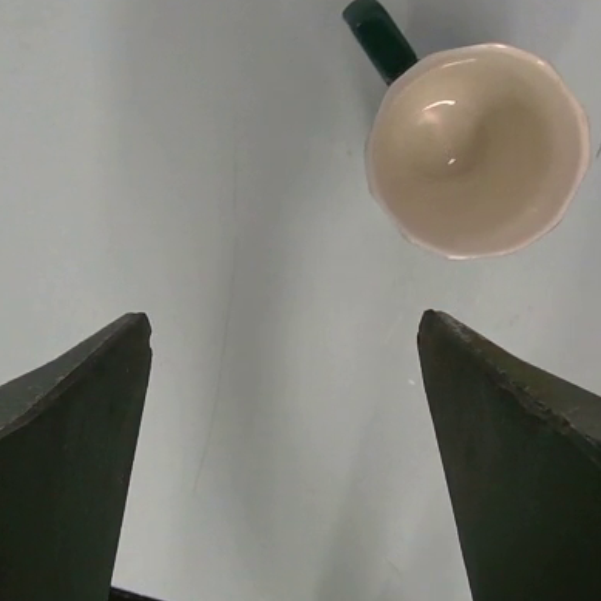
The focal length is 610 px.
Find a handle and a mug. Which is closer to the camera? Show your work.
Handle: pixel (376, 31), depth ≈ 24.1 cm
Mug: pixel (478, 144), depth ≈ 32.2 cm
Compare the depths: 24.1 < 32.2
Closer: handle
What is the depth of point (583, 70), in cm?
32.1
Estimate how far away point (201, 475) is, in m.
0.410
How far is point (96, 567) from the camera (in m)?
0.108
